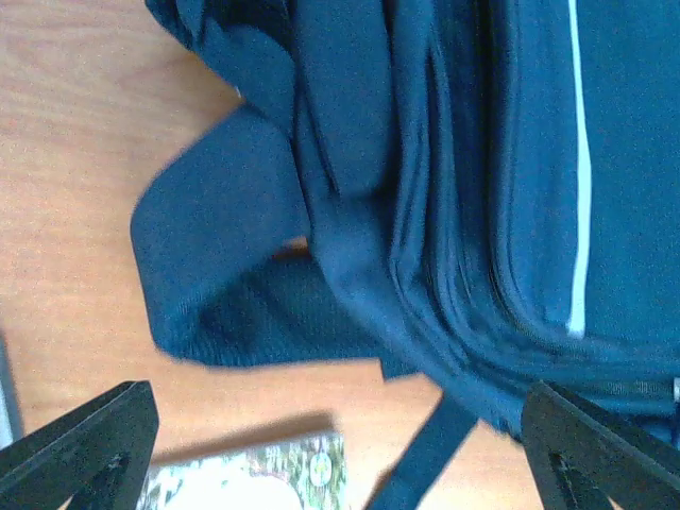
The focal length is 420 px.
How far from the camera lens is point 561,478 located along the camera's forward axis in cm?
8.1

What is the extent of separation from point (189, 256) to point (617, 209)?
20.3cm

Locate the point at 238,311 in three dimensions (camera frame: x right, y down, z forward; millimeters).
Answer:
(-48, 27, 204)

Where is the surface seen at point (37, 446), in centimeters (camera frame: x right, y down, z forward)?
(-4.6, 3.0, 6.4)

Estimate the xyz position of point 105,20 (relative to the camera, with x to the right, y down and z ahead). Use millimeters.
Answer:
(-126, -129, 224)

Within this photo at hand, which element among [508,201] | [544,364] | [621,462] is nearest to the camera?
[621,462]

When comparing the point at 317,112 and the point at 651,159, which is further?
the point at 651,159

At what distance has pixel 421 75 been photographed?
15.9 centimetres

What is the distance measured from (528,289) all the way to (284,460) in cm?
14.8

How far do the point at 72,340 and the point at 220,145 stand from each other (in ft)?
0.419

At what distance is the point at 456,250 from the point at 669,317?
128mm

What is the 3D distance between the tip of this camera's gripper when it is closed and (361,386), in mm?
153

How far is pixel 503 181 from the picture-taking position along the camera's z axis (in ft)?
0.539

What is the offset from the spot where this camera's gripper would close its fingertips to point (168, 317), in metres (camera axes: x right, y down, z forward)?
(-0.061, -0.013, 0.053)

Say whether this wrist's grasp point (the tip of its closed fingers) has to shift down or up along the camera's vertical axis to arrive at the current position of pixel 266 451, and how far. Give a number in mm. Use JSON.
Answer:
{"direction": "down", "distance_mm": 67}

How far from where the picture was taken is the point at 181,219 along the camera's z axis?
0.156 meters

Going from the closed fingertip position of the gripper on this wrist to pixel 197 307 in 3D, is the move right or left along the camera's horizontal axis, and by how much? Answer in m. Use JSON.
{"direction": "left", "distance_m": 0.051}

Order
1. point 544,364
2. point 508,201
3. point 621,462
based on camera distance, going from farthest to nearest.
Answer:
1. point 544,364
2. point 508,201
3. point 621,462

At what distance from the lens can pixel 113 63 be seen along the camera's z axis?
223 millimetres

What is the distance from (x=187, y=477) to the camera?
0.687 ft

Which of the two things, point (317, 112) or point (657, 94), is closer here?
point (317, 112)

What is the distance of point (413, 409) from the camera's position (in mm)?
249

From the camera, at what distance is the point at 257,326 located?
208 millimetres

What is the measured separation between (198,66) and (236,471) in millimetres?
223

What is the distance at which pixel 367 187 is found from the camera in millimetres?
174

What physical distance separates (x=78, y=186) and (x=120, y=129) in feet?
0.123

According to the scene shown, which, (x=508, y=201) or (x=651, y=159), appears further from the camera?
(x=651, y=159)
